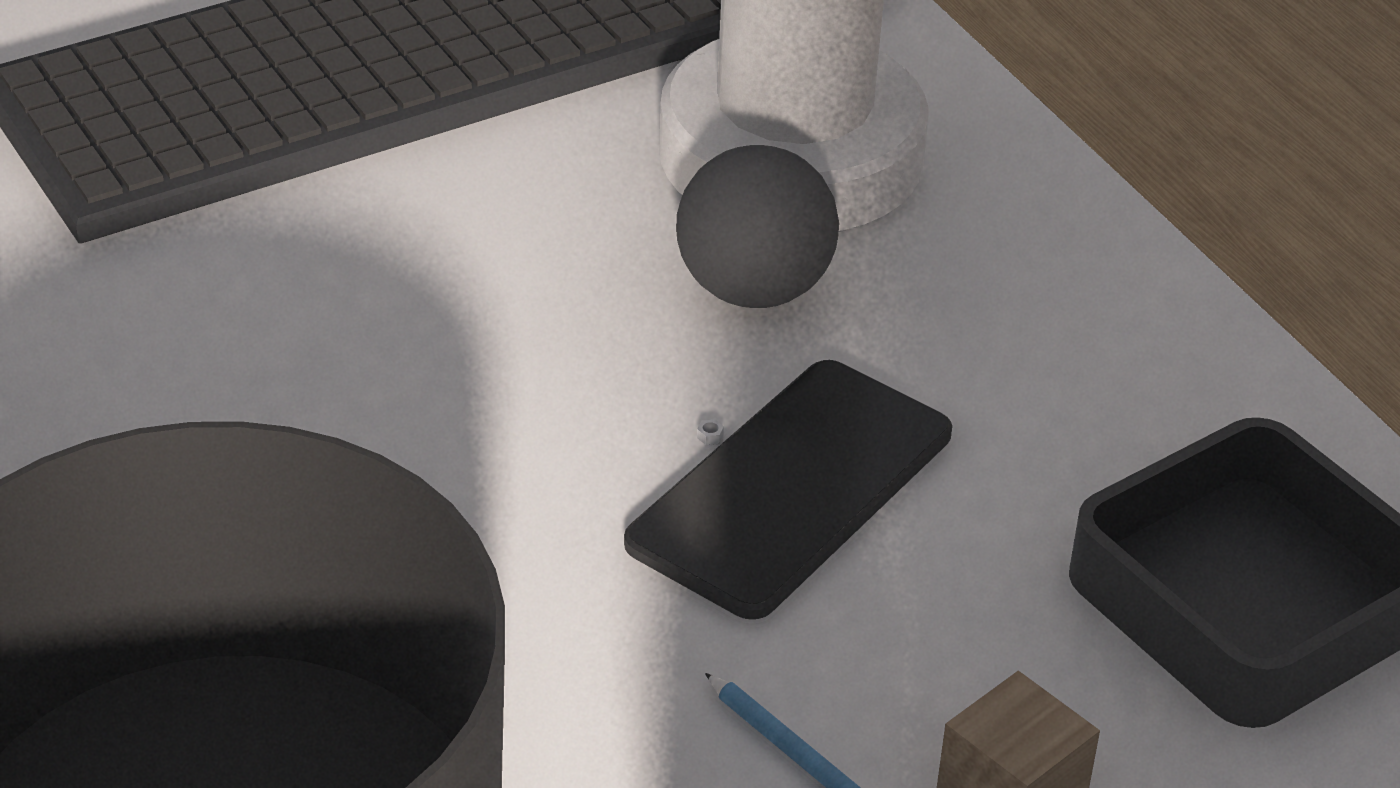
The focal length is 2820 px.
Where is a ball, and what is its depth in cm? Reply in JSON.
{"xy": [757, 226], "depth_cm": 116.5}
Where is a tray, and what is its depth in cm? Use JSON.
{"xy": [1246, 569], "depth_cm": 109.8}
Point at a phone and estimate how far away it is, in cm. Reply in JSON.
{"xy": [787, 488], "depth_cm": 111.6}
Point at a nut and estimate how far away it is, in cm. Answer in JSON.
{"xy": [710, 427], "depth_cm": 115.0}
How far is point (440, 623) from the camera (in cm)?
98.5
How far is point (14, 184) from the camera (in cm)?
126.0
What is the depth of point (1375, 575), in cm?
109.8
